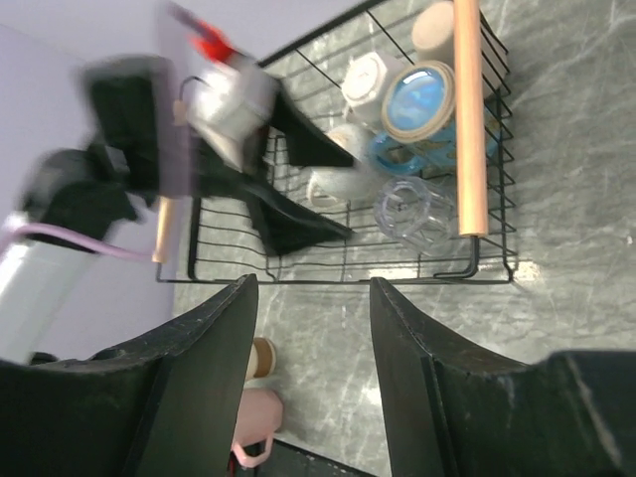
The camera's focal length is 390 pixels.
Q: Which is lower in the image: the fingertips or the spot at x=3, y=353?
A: The spot at x=3, y=353.
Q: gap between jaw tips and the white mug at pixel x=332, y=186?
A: Approximately 35.0 centimeters.
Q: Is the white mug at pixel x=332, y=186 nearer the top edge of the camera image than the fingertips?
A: Yes.
